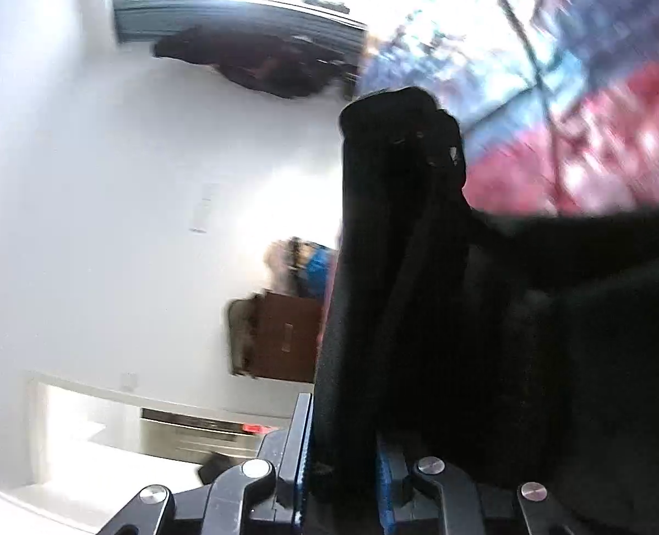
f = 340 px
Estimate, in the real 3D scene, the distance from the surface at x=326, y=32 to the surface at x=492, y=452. 274.4 cm
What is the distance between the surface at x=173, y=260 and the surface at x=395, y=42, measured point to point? 166.8 cm
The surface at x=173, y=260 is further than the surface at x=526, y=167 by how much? 159.8 cm
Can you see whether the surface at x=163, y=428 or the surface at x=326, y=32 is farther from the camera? the surface at x=163, y=428
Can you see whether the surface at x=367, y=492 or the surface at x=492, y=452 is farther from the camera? the surface at x=492, y=452
